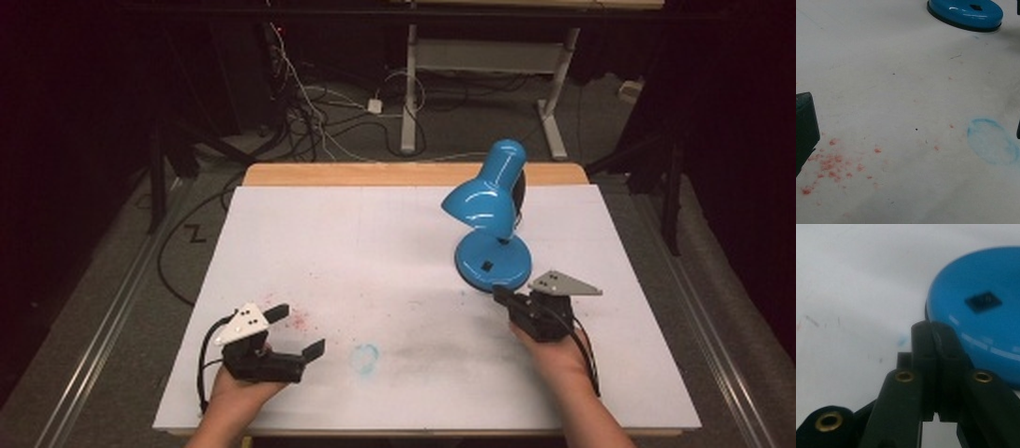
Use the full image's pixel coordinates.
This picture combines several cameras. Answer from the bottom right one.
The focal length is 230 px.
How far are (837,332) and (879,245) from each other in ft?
0.492

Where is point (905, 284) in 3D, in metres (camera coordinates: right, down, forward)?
(-0.002, -0.051, 0.226)

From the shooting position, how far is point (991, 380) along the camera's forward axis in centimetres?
6.9

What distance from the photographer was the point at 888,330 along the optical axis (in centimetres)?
18.7

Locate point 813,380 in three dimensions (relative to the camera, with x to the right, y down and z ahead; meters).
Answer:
(-0.066, 0.031, 0.161)

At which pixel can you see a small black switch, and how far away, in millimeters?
(983, 301), 158 millimeters

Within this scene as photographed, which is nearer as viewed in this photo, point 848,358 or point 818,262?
point 848,358

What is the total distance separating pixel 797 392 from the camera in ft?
0.514

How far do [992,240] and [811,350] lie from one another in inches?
9.16

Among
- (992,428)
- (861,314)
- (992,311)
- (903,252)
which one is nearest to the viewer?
(992,428)

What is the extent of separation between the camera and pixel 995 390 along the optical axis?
0.065 metres

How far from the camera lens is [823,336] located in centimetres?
19.0

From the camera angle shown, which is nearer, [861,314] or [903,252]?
[861,314]

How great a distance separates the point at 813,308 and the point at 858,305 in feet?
0.145

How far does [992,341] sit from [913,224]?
251mm

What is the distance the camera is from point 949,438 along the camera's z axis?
0.125 meters

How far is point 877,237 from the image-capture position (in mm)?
308

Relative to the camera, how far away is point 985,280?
0.174 meters
